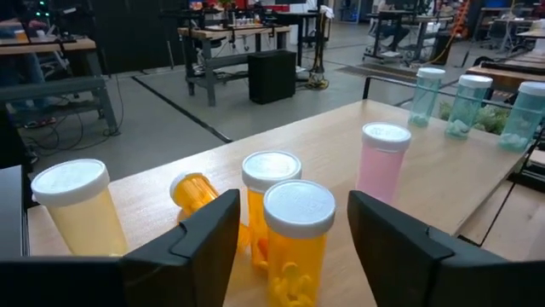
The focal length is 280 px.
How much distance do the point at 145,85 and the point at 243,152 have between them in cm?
417.9

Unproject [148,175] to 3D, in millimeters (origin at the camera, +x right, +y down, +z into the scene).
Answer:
(-103, 16, 224)

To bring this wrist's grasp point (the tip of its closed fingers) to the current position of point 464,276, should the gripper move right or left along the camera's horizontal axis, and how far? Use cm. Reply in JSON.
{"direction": "right", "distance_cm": 2.6}

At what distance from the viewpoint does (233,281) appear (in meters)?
0.137

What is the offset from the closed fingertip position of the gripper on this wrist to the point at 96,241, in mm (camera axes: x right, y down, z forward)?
(-91, 20, 15)

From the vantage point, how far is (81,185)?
0.107 m

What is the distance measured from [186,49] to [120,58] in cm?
120.0

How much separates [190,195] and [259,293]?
7.4cm

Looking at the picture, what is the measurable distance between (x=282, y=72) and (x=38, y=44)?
2217 mm

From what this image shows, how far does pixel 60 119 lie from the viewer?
2.784 metres

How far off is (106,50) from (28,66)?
1.709 m

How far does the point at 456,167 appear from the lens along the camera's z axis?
0.232 metres

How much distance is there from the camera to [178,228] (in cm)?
7.1

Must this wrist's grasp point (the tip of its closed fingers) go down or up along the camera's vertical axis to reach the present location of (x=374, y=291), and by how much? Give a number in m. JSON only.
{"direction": "down", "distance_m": 0.023}

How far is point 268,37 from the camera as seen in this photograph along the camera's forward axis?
3.371 metres

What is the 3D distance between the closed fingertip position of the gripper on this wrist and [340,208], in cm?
8.0

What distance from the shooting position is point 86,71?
2.367 m

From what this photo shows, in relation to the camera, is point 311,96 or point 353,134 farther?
point 311,96

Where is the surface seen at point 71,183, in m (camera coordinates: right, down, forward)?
(-0.080, 0.011, 0.107)

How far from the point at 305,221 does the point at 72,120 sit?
11.165 feet

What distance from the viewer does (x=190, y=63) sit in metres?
3.512

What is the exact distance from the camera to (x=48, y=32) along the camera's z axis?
7.286 feet

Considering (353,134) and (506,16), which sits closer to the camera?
(353,134)

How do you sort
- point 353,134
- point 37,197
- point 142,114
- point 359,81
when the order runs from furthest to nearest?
point 359,81
point 142,114
point 353,134
point 37,197

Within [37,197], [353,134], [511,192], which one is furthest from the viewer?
[511,192]

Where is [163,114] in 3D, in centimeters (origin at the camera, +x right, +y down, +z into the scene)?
(-118.3, -43.9, 295.1)

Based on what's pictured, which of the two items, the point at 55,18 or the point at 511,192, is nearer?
the point at 511,192
